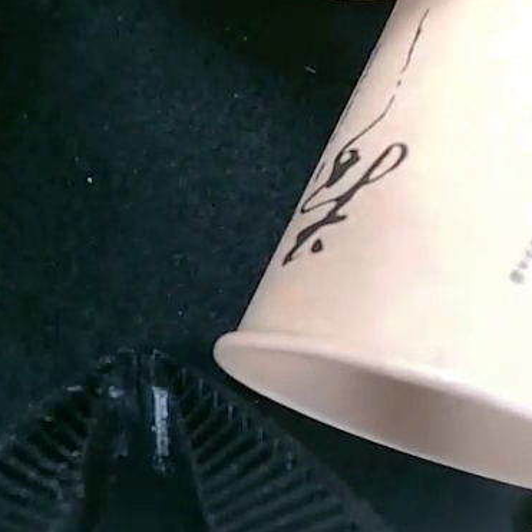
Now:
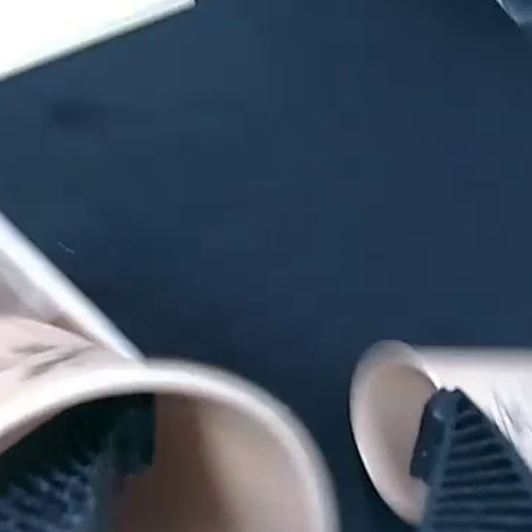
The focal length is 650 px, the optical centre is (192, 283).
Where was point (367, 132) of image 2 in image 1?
out of view
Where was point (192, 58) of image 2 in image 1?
out of view
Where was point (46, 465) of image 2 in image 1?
on the gripper
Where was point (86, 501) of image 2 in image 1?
on the gripper
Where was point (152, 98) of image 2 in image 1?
out of view
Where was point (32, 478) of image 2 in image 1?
on the gripper
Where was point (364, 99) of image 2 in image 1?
out of view
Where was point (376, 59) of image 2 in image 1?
out of view
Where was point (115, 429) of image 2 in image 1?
on the gripper
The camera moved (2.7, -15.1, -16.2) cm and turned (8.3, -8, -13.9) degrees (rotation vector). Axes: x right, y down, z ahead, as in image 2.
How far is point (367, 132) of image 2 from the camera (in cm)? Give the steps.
In image 1: out of view, so can't triangulate
Depth by eye ≈ 34.4 cm
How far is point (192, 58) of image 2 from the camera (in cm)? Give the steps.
In image 1: out of view, so can't triangulate
Depth by eye ≈ 32.7 cm
